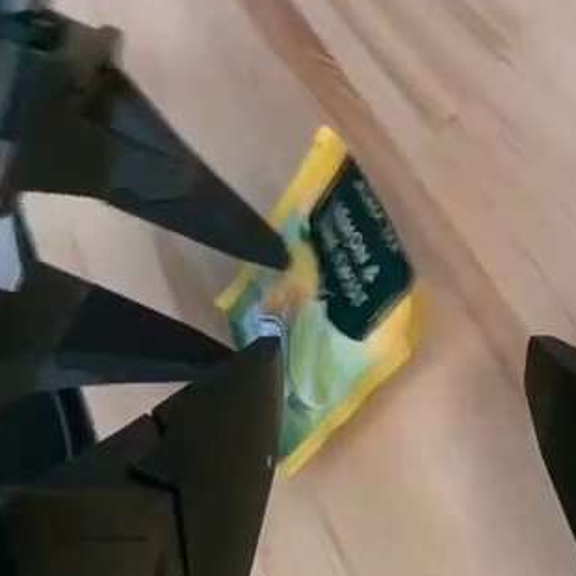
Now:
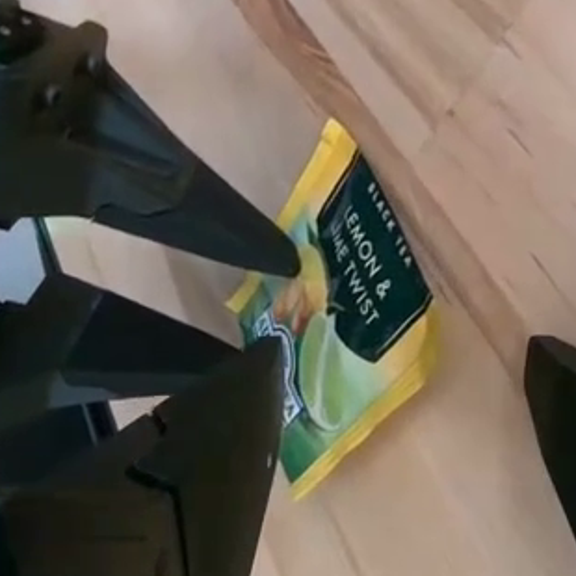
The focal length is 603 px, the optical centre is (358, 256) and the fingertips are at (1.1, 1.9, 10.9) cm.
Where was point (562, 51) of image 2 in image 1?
[555, 69]
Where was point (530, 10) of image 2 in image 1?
[527, 31]
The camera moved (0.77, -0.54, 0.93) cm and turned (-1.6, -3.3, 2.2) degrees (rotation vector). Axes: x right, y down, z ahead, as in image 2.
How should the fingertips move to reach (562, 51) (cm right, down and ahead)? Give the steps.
In image 1: (555, 69)
Lens distortion: small
Corrected for the turn = (555, 69) rotated by (1.6, 3.3, -2.2) degrees = (588, 38)
Shift in x = 588 - 562 = 26 px
Pixels from centre = 588 - 358 = 230 px
Depth = (focal length * move right - pixels from centre * move ahead) / shift = (603 * 0.77 - 230 * 0.93) / 26 = (464.31 - 213.9) / 26 = 250.41 / 26 = 9.6 cm
Right of the camera = (x - centre x) * depth / focal length = (562 - 358) * 9.6 / 603 = 3.2 cm
Down from the camera = (y - centre y) * depth / focal length = (51 - 256) * 9.6 / 603 = -3.3 cm
Offset = (right, down, depth) - fingertips = (3.2, -3.3, 9.6) - (1.1, 1.9, 10.9) = (2.1, -5.2, -1.3) cm
Between the fingers? no
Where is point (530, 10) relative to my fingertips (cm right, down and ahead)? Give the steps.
In image 1: (527, 31)
Lens distortion: small
Corrected for the turn = (527, 31) rotated by (1.6, 3.3, -2.2) degrees = (558, 0)
Shift in x = 558 - 530 = 28 px
Pixels from centre = 558 - 358 = 200 px
Depth = (focal length * move right - pixels from centre * move ahead) / shift = (603 * 0.77 - 200 * 0.93) / 28 = (464.31 - 186) / 28 = 278.31 / 28 = 9.9 cm
Right of the camera = (x - centre x) * depth / focal length = (530 - 358) * 9.9 / 603 = 2.8 cm
Down from the camera = (y - centre y) * depth / focal length = (10 - 256) * 9.9 / 603 = -4.0 cm
Offset = (right, down, depth) - fingertips = (2.8, -4.0, 9.9) - (1.1, 1.9, 10.9) = (1.7, -5.9, -1.0) cm
Between the fingers? no
